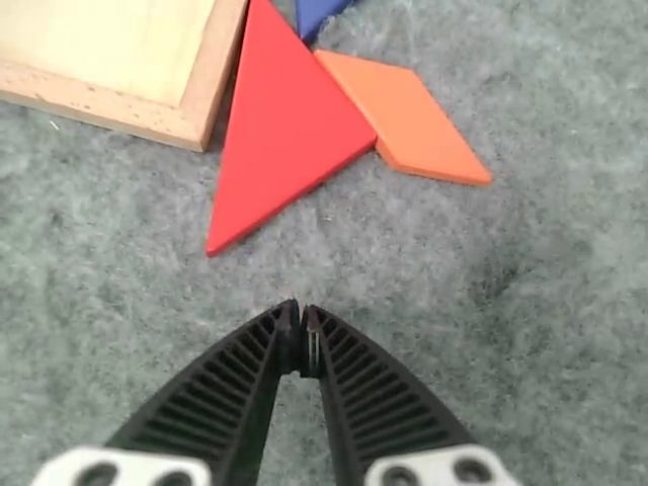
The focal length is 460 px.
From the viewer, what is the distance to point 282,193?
0.474ft

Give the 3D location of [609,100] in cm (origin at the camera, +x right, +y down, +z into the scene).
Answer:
(10.9, -5.7, 18.1)

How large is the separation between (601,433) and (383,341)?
8.1 cm

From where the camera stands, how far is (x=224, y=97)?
0.157 m

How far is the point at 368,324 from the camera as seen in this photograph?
15.1 centimetres

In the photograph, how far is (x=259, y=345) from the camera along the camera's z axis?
111 millimetres

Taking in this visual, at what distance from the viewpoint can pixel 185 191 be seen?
150 millimetres

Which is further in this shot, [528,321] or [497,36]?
[497,36]

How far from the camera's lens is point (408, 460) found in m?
0.073

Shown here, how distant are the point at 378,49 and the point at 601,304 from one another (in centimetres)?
12.2

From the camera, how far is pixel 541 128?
0.572ft

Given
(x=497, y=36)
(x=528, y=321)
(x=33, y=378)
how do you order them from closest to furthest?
(x=33, y=378) → (x=528, y=321) → (x=497, y=36)

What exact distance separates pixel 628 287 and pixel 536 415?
5.9cm

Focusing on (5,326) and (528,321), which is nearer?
(5,326)

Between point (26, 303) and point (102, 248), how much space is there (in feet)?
0.086

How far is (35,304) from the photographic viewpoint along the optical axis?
13.6 centimetres

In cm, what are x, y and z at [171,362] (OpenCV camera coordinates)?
(-5.0, 3.6, 13.9)
